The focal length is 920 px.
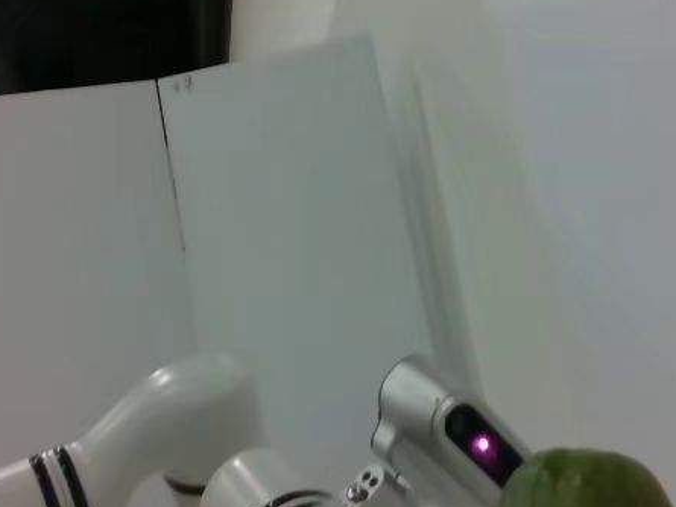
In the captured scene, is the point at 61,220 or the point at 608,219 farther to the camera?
the point at 61,220

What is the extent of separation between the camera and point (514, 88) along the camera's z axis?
102.1cm

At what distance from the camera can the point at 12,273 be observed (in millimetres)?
1482

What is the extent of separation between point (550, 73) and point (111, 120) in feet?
2.793

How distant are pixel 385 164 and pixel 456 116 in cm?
25.2

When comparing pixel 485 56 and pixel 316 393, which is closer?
pixel 485 56

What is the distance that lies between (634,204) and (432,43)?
1.907ft

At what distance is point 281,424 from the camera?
1.422 metres

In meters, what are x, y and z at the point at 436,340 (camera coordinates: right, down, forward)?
(0.156, 0.138, 1.447)

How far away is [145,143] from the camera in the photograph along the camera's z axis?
1529 mm

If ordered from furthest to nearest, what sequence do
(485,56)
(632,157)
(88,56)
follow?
(88,56) > (485,56) > (632,157)

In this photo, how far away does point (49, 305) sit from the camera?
58.01 inches

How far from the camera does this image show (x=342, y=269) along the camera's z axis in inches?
57.29

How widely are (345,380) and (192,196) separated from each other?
1.286 feet

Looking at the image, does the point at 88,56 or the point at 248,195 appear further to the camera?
the point at 88,56

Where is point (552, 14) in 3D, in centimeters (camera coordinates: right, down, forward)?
(20.8, -23.2, 89.9)

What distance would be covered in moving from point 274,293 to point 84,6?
3360 mm

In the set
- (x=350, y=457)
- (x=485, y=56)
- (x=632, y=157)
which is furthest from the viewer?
(x=350, y=457)

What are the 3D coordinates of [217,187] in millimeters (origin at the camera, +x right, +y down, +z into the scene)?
(-196, -108, 1505)

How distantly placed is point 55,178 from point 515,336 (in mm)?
811

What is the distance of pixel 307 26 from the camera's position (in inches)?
89.35

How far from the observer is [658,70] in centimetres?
72.6

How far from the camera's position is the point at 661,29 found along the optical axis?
713mm
